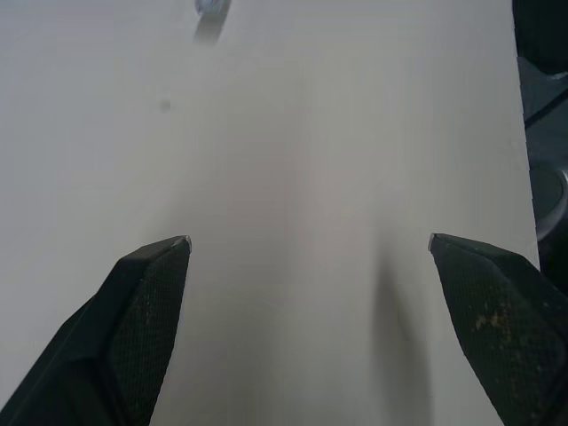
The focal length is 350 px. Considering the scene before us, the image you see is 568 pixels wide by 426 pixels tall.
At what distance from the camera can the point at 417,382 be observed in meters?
0.117

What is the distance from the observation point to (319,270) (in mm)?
133

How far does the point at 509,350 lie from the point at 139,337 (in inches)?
2.77

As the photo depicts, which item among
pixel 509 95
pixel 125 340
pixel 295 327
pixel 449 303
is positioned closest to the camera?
pixel 125 340

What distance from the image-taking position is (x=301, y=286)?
12.9cm

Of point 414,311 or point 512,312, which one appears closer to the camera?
point 512,312

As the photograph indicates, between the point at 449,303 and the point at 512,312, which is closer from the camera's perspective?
the point at 512,312

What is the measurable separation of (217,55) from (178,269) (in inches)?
5.19

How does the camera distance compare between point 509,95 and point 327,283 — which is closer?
point 327,283

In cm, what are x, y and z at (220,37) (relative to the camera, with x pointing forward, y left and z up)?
(18.6, 3.4, 9.6)

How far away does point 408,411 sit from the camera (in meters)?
0.113

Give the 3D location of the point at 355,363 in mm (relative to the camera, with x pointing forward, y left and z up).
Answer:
(119, -24, -50)

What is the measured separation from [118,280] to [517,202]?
0.159 meters

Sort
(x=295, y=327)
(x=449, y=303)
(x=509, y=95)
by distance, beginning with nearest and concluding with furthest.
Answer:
(x=449, y=303), (x=295, y=327), (x=509, y=95)

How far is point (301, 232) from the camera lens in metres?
0.139

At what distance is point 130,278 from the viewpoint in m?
0.069

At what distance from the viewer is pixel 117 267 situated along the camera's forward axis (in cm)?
7.3

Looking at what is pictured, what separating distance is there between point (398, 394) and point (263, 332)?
49mm

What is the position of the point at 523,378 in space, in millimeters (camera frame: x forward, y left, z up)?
(63, -43, -29)

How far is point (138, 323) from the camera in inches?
2.60

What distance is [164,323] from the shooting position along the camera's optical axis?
0.079 metres

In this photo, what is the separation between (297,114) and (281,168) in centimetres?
3.1
